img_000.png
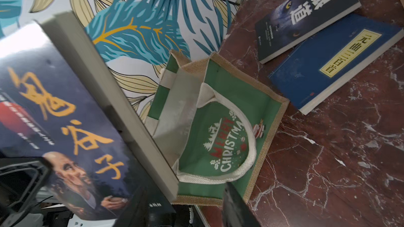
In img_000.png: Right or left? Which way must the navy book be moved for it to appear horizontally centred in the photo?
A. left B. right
A. left

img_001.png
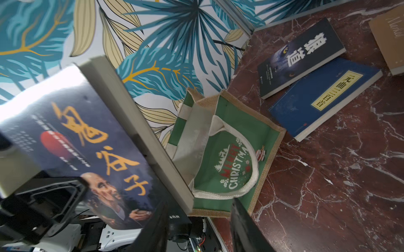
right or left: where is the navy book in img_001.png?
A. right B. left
A. right

